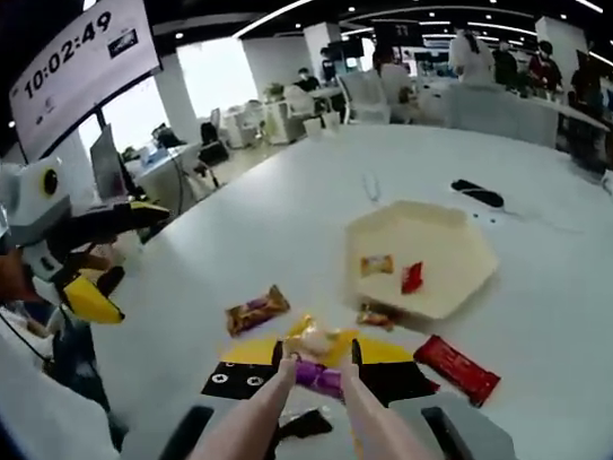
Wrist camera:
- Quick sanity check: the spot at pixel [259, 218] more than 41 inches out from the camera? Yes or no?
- No.
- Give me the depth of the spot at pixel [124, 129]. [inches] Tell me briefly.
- The spot at pixel [124, 129] sits about 125.0 inches away.
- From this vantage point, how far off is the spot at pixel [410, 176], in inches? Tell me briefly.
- That's 19.6 inches.
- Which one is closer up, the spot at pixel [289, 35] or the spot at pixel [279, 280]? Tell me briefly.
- It's the spot at pixel [279, 280].
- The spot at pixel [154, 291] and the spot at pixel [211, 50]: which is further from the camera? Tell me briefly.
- My answer is the spot at pixel [211, 50].
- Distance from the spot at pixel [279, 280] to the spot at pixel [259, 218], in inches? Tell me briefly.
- ~7.8 inches
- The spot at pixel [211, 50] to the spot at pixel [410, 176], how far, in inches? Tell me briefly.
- Straight line: 223.0 inches.
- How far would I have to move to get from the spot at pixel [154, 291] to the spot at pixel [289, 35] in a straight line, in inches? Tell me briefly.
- It comes to 283.7 inches.
